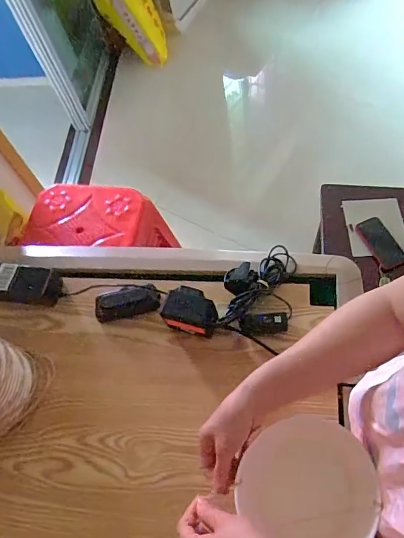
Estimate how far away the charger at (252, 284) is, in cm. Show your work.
Endpoints: (277, 244), (277, 332)
True size: about 15.2 cm
Size in the image = 332 - 244 = 88 px
Focal length: about 410 px
Distance from the camera = focal length * true size / size in the image = 410 * 15.2 / 88 = 70.8 cm
